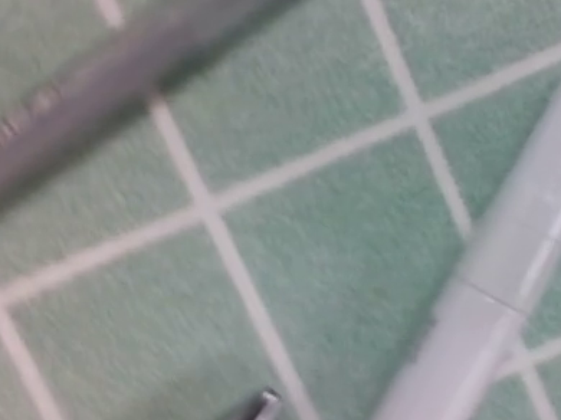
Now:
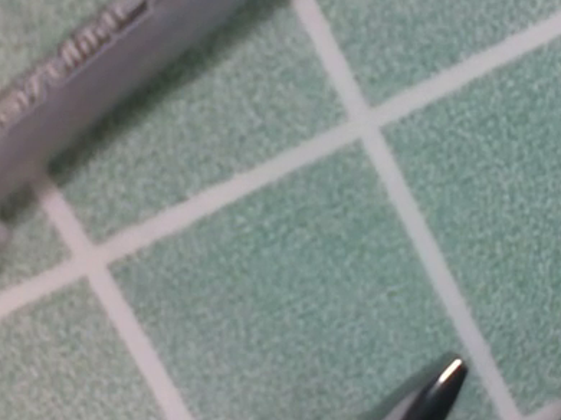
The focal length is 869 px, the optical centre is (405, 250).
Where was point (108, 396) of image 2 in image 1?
[2, 407]
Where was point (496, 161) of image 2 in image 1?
[309, 242]
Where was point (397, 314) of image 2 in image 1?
[230, 355]
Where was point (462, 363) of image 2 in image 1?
[278, 396]
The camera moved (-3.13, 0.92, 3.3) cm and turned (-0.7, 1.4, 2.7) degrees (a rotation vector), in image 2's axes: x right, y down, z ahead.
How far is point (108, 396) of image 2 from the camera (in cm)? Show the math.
In image 1: (2, 407)
Lens distortion: too large to triangulate
Estimated depth ~ 11.3 cm
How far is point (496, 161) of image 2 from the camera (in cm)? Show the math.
In image 1: (309, 242)
Lens distortion: small
Corrected for the turn = (309, 242) rotated by (0.7, -1.4, -2.7) degrees = (287, 236)
Shift in x = 287 - 496 = -209 px
Pixels from centre = 287 - 405 = -118 px
Depth = (focal length * move right - pixels from centre * move ahead) / shift = (869 * (-3.13) - (-118) * 3.3) / (-209) = (-2719.97 - (-389.4)) / (-209) = -2330.57 / (-209) = 11.2 cm
